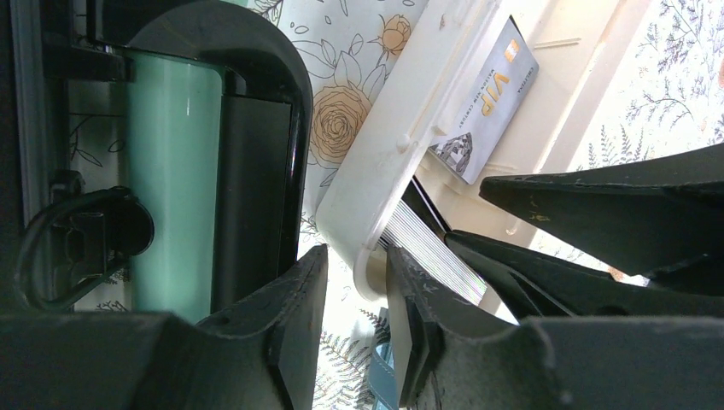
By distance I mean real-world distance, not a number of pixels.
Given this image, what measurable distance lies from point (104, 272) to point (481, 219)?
0.594 feet

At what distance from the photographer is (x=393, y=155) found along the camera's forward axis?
146mm

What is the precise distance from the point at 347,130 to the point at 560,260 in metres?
0.11

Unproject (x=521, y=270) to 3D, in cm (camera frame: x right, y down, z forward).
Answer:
(5.5, 2.2, 12.8)

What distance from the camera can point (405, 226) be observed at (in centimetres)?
15.0

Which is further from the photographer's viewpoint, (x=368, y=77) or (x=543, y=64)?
(x=543, y=64)

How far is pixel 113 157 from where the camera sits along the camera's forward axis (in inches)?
5.46

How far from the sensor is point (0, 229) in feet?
0.29

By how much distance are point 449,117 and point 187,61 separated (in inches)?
3.55

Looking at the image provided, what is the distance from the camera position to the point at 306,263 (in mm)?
117

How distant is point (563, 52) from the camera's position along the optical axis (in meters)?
0.22

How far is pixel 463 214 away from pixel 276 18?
0.15m

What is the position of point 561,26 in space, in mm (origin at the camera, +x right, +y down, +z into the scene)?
(123, -113, 226)

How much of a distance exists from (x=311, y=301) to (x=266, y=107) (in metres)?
0.06

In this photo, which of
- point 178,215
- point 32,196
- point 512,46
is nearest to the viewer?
point 32,196

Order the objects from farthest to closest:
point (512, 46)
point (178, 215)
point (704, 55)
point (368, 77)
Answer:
point (704, 55), point (512, 46), point (368, 77), point (178, 215)

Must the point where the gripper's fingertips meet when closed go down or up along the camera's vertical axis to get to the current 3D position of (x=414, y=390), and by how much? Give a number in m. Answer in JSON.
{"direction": "down", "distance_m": 0.019}

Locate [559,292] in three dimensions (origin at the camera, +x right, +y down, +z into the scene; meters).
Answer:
(0.061, 0.026, 0.113)

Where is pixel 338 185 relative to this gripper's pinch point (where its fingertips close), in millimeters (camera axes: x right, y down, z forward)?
(-9, -29, 20)

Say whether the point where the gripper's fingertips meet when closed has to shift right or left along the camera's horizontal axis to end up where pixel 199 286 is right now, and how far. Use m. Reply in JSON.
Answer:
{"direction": "left", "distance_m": 0.054}

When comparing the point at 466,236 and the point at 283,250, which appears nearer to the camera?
the point at 283,250

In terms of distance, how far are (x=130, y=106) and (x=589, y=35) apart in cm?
23.4

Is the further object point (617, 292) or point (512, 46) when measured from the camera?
point (512, 46)

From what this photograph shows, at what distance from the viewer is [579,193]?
131mm

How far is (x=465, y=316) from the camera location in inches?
3.02

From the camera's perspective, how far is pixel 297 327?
0.08 metres

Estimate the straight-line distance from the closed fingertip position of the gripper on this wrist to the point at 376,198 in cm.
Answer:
2.6
